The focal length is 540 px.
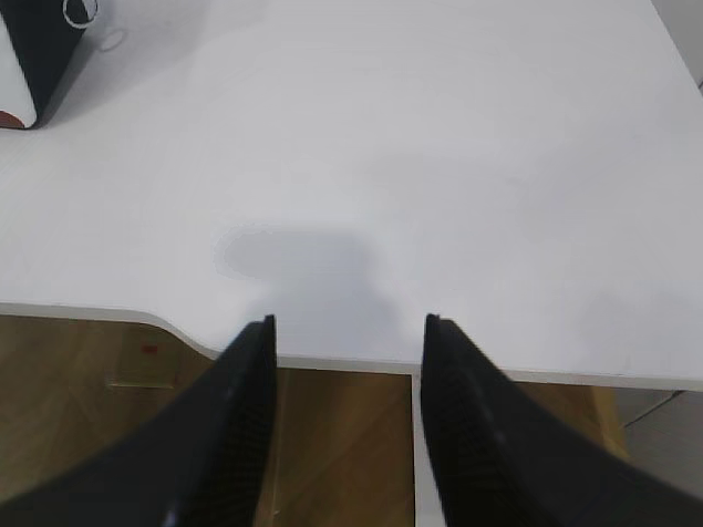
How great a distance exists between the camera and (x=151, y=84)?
17.42 inches

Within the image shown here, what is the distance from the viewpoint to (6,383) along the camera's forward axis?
112.2 cm

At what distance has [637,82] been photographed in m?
0.502

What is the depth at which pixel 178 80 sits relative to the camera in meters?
0.448

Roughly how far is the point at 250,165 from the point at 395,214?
0.114 m

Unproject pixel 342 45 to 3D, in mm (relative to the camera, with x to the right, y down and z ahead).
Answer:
(-8, -201, 495)

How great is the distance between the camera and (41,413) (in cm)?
109.6

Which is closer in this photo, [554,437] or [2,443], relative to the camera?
[554,437]

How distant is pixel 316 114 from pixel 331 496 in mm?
812

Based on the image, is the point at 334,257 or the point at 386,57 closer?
the point at 334,257

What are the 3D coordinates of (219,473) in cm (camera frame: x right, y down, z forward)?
(-1.8, 2.8, 7.4)

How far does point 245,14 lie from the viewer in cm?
50.7

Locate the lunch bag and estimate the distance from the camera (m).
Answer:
(37, 53), 0.381 m

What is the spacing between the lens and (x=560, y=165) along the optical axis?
0.433m

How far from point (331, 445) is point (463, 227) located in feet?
2.639

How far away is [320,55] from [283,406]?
0.803 m

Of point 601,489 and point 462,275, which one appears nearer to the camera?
point 601,489

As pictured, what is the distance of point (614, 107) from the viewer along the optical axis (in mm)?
479
